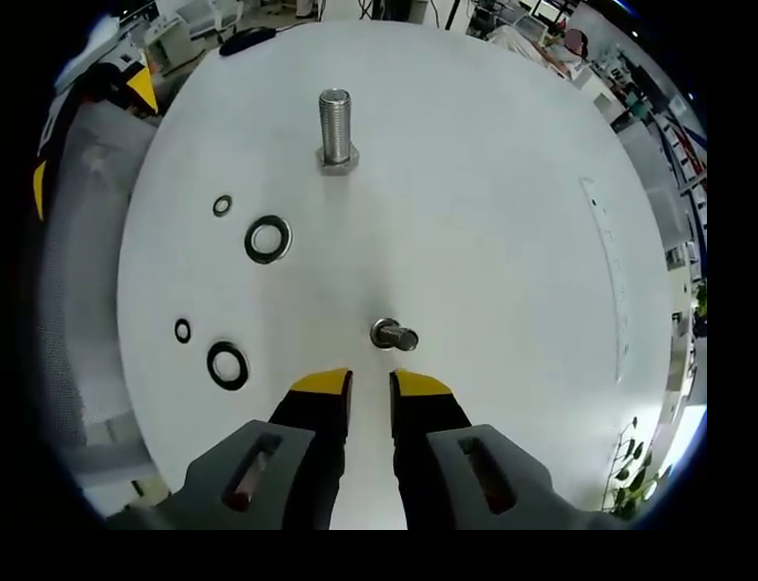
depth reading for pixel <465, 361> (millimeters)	140
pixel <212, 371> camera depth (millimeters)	129
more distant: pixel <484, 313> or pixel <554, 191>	pixel <554, 191>
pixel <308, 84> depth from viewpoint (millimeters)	194
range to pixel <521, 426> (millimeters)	128
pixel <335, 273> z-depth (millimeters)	149
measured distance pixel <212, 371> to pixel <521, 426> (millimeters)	246
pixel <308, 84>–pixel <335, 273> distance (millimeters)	216
